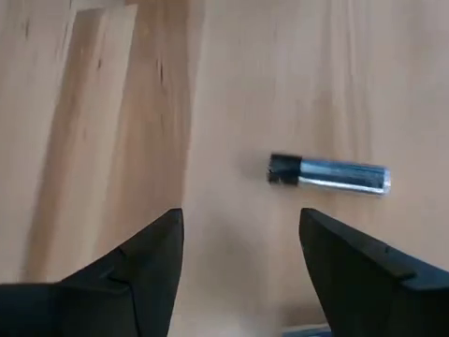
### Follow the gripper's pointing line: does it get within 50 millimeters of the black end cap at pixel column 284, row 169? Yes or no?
yes

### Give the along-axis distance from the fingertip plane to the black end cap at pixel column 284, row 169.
29 millimeters

